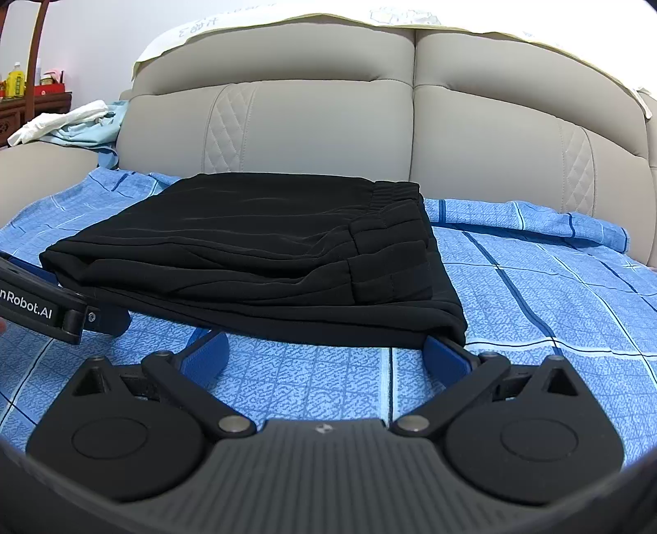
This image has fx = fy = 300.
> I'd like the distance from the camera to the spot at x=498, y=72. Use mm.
Close to 450 mm.
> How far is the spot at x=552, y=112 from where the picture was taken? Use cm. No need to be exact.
Depth: 44 cm.
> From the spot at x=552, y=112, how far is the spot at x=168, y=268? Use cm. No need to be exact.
69 cm
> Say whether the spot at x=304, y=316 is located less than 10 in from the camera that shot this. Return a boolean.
true
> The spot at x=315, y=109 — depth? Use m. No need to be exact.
Somewhere near 0.49 m.
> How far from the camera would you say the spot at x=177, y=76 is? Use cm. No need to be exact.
The camera is 54 cm from the spot at x=177, y=76.
